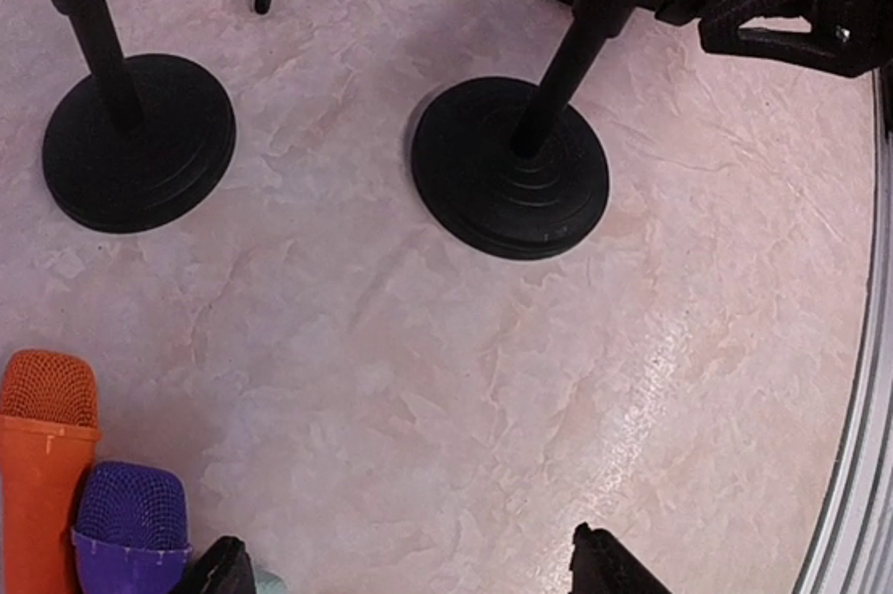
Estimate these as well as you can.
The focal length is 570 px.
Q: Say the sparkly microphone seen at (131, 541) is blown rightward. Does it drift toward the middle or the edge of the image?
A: the middle
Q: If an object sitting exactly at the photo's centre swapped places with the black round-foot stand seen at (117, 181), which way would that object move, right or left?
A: left
